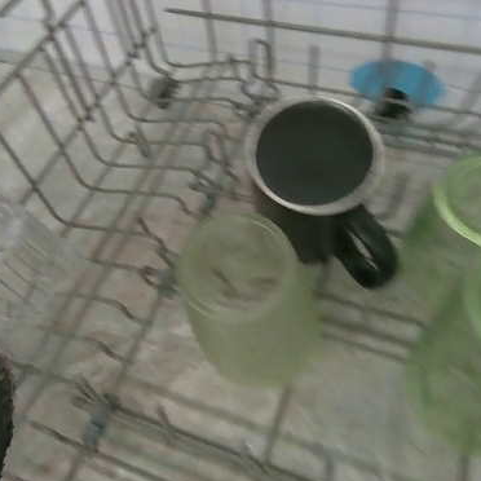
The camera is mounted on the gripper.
(1) Reading the photo as a north-up map, which of the black mug or the smooth green cup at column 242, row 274 would you reach first when walking in from its southern edge?
Solution: the smooth green cup
(2) To move the black mug off the picture by the shortest route, should it be slid left or right?
Solution: right
(3) If the black mug were pushed to the right in the image, would it end up nearer the photo's centre?
Solution: no
(4) If the items were listed from top to bottom as they appear in the image, would the black mug come after the smooth green cup?
Solution: no
